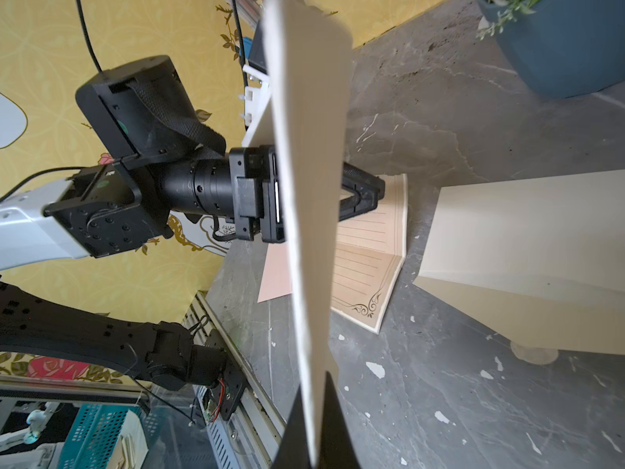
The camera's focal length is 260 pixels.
Between the surface at column 337, row 387 and the surface at column 68, row 157, the more distant from the lens is the surface at column 68, row 157.
Seen from the camera, the surface at column 159, row 364 lies at a depth of 411 millimetres.
The surface at column 43, row 422 lies at roughly 904 millimetres from the camera.
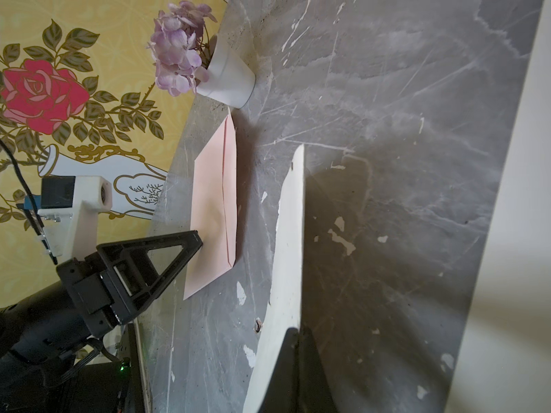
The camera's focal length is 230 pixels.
Between the surface at column 426, row 225 and the surface at column 345, row 42, the more distant from the lens is the surface at column 345, row 42.
Seen from the camera, the surface at column 87, row 155 lies at a depth of 529 millimetres.
The surface at column 534, row 374 lies at roughly 70 millimetres from the camera.
